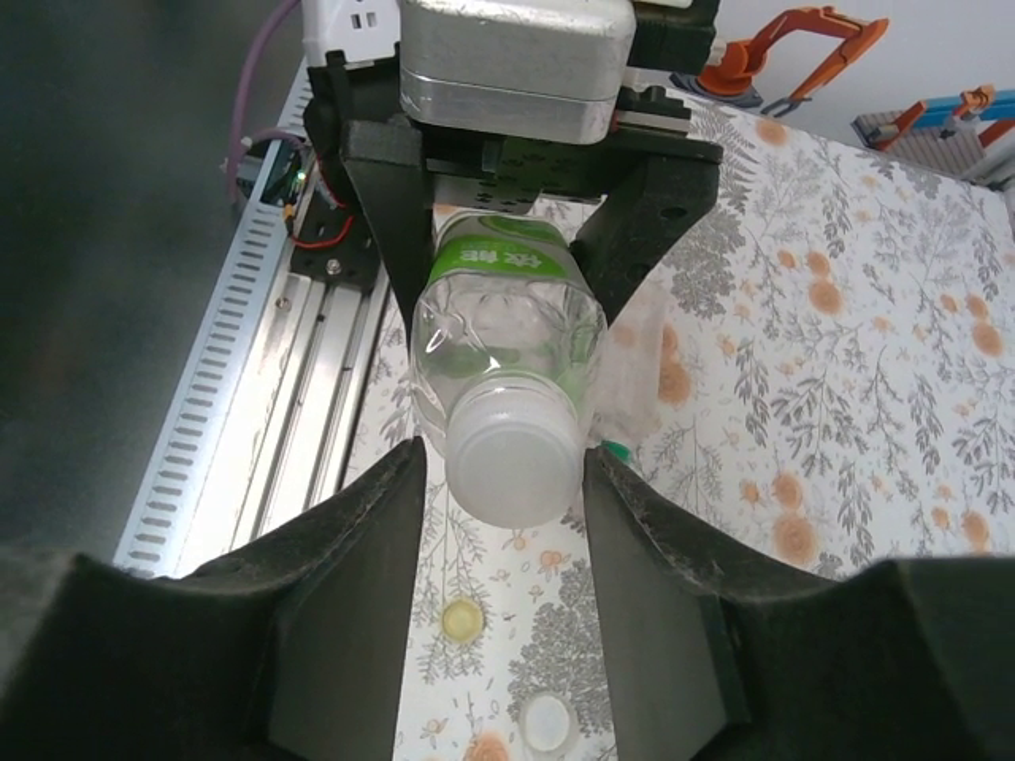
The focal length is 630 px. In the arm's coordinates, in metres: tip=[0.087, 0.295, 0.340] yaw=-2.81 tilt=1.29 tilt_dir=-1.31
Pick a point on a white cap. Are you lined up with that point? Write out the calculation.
White cap: pixel (516, 443)
Spot straight below the gripper: (503, 458)
Gap right in the image ~ 0.000 m
Gap up in the image ~ 0.001 m
Image right, in the arm's axes = (cos(yaw), sin(yaw)) = (cos(-2.81), sin(-2.81)) = (-0.946, -0.326)
Image up, in the arm's axes = (-sin(yaw), cos(yaw)) = (0.326, -0.946)
Move = gap right * image right + gap up * image up = 0.000 * (-0.946, -0.326) + 0.001 * (0.326, -0.946) = (0.000, -0.001) m
Goal = tip + move = (0.087, 0.295) + (0.000, -0.001) = (0.087, 0.294) m
Distance to move = sqrt(0.000**2 + (-0.001)**2) = 0.001 m
Lined up (within 0.02 m)? 0.001 < 0.02, so yes
